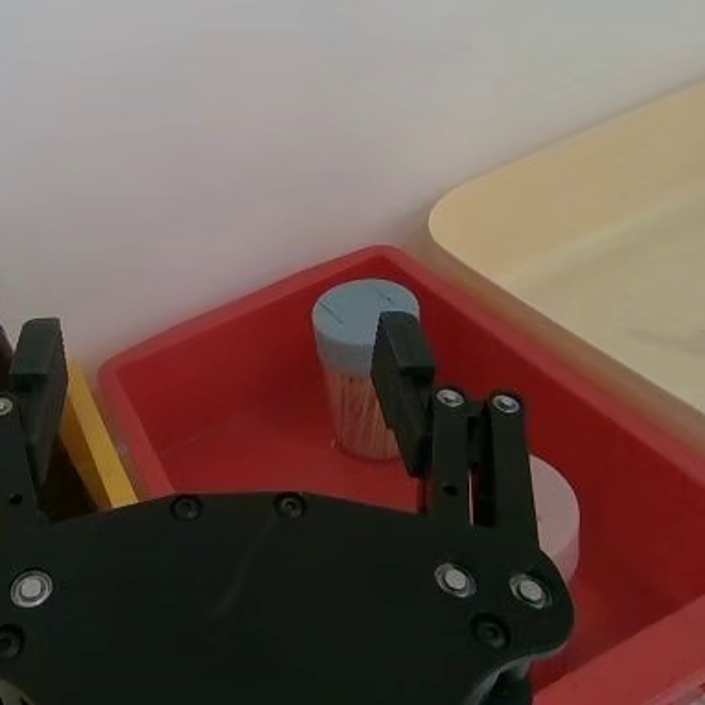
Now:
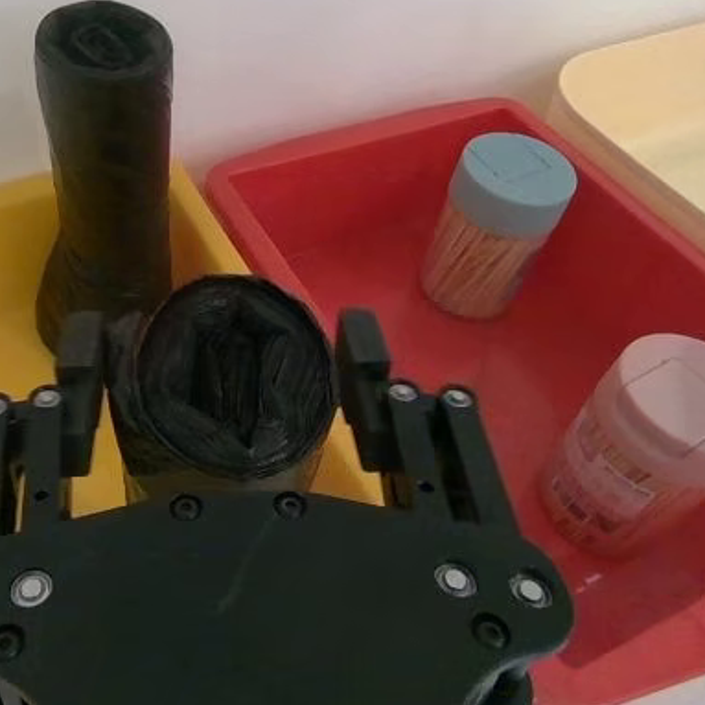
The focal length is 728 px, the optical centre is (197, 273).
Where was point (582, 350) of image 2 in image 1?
hidden
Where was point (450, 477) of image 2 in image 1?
on the gripper
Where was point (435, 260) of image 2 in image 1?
[330, 409]
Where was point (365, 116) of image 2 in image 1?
[252, 290]
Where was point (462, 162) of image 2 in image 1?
[310, 318]
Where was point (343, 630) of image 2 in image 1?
on the gripper
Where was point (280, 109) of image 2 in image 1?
[162, 302]
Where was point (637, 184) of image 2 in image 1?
[491, 303]
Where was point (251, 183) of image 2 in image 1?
[142, 370]
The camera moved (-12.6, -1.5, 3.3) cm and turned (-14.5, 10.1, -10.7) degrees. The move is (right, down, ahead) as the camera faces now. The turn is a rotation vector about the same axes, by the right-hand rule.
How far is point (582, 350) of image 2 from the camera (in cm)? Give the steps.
In image 1: hidden, so can't triangulate
Estimated depth ≈ 36.8 cm
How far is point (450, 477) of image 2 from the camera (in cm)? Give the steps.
In image 1: it moves with the camera, so can't triangulate
Estimated depth ≈ 14.1 cm
